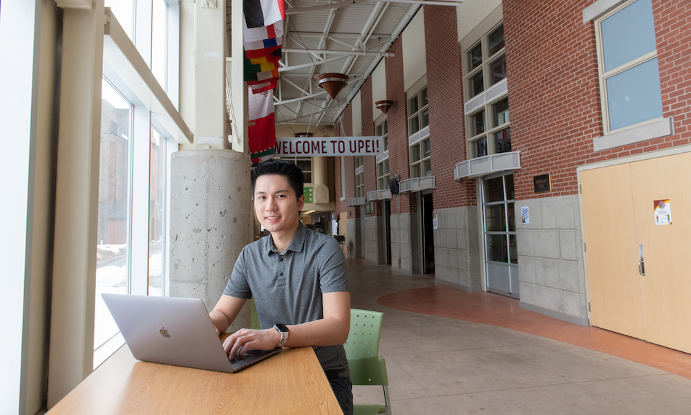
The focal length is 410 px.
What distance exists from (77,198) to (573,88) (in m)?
5.76

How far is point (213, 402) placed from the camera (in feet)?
3.42

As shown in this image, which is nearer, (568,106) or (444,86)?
(568,106)

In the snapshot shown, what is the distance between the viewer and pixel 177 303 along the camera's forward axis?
1159 millimetres

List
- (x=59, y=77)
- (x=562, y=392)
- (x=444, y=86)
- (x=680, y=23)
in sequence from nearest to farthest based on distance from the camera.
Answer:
(x=59, y=77), (x=562, y=392), (x=680, y=23), (x=444, y=86)

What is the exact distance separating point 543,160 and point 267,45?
419 cm

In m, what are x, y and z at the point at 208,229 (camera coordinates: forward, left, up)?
(3.53, 1.18, -0.19)

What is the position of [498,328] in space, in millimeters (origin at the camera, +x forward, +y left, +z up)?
(5336, -1998, -1574)

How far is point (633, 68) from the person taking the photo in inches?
185

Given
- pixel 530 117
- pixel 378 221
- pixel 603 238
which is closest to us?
pixel 603 238

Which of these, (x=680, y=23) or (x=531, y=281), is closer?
(x=680, y=23)

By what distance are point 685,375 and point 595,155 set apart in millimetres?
2641

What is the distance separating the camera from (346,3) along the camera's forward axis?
29.6 ft

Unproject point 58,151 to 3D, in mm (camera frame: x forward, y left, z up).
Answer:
(1765, 1239, 240)

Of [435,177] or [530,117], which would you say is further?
[435,177]

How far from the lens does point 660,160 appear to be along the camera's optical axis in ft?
14.1

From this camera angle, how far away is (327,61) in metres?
12.2

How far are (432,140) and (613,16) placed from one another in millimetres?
4979

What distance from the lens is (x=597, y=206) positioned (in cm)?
511

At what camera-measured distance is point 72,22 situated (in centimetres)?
182

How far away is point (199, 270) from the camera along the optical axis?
348 centimetres

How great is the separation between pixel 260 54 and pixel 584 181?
448 centimetres

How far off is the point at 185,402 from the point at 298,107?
60.5ft
